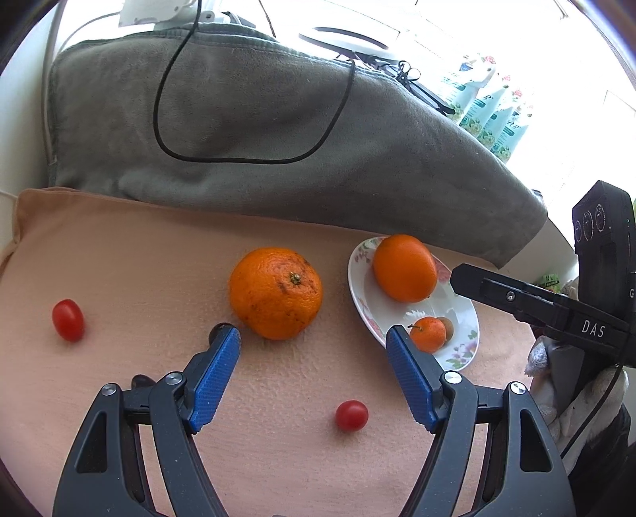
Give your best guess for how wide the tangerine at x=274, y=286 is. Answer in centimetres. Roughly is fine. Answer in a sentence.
The breadth of the tangerine at x=274, y=286 is about 7 cm.

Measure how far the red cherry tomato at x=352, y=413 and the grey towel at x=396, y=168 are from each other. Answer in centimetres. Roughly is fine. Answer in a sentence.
The straight-line distance between the red cherry tomato at x=352, y=413 and the grey towel at x=396, y=168 is 22 cm.

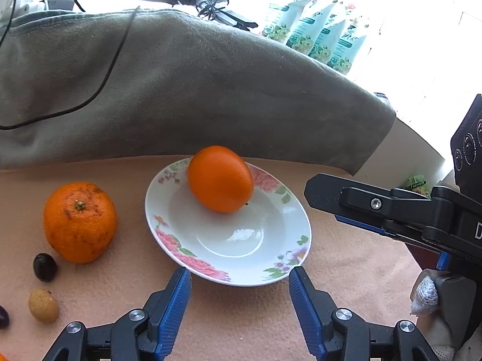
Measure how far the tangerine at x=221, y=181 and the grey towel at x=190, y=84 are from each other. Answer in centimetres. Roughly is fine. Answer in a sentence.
The straight-line distance between the tangerine at x=221, y=181 and the grey towel at x=190, y=84 is 11 cm.

